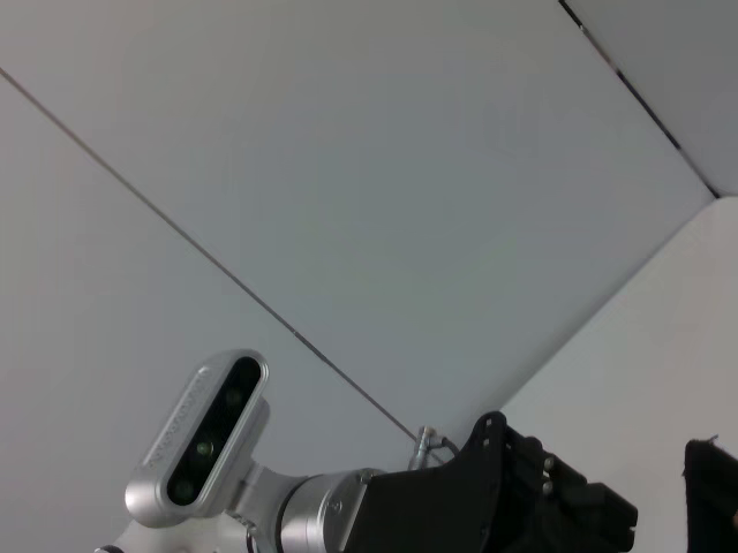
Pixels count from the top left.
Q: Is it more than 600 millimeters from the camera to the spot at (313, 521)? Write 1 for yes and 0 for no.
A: 0
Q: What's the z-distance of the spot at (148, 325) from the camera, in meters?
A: 0.642 meters from the camera.
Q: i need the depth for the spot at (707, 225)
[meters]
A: Its depth is about 0.720 meters.
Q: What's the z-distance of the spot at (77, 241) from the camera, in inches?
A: It's roughly 24.2 inches from the lens.
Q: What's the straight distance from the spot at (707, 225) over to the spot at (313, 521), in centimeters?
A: About 60.0 centimeters apart.
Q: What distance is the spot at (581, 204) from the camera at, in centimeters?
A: The spot at (581, 204) sits about 71.3 centimeters away.
